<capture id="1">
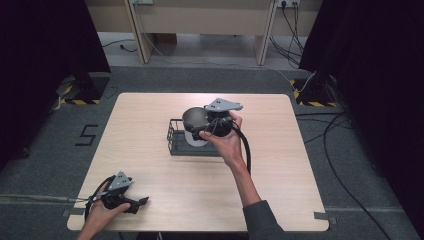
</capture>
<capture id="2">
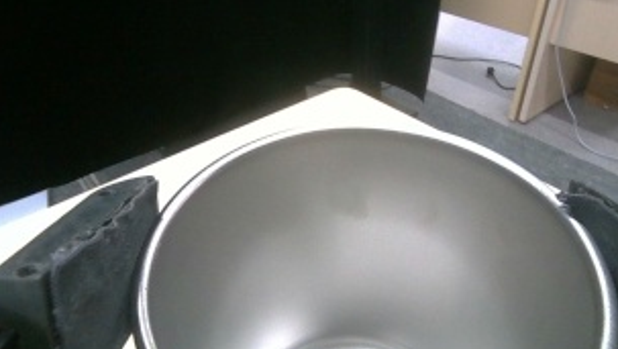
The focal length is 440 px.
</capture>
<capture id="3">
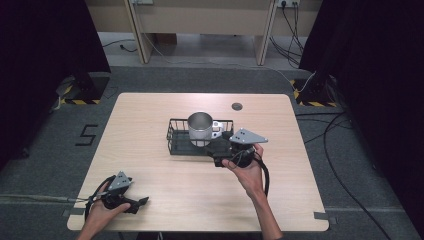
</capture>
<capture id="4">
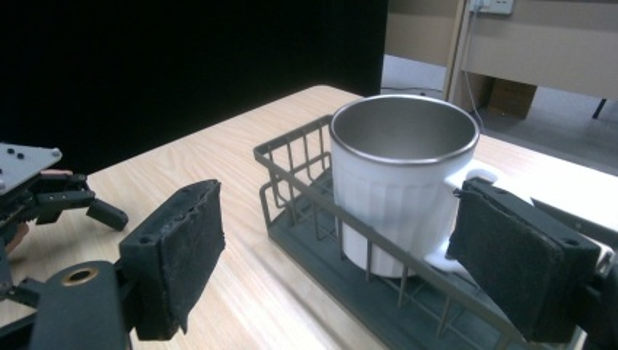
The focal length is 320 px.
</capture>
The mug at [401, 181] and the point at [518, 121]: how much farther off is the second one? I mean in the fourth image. Roughly 1.608 m.
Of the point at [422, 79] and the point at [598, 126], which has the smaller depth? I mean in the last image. Should be the point at [598, 126].
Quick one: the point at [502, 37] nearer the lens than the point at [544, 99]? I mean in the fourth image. yes
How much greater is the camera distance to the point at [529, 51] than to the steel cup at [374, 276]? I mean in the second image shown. About 1.409 m further away.
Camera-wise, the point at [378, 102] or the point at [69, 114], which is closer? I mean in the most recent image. The nearer one is the point at [378, 102].
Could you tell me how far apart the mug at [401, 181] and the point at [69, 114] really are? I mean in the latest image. Around 0.803 m, point to point.
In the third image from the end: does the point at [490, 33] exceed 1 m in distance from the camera yes
